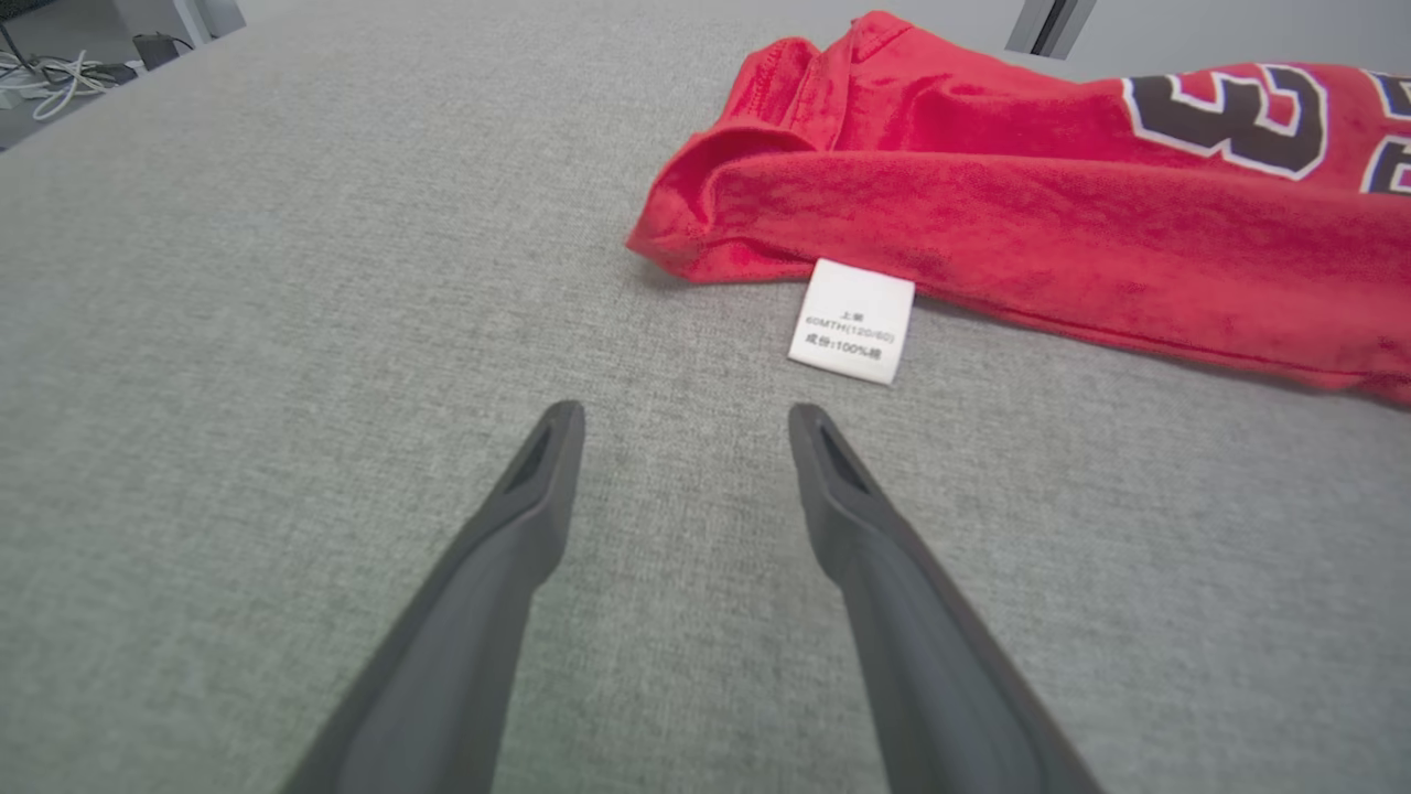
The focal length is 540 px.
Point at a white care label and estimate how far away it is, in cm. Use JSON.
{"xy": [852, 322], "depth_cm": 13.7}
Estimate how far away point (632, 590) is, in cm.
10.2
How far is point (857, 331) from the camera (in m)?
0.14
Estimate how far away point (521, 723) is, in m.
0.09
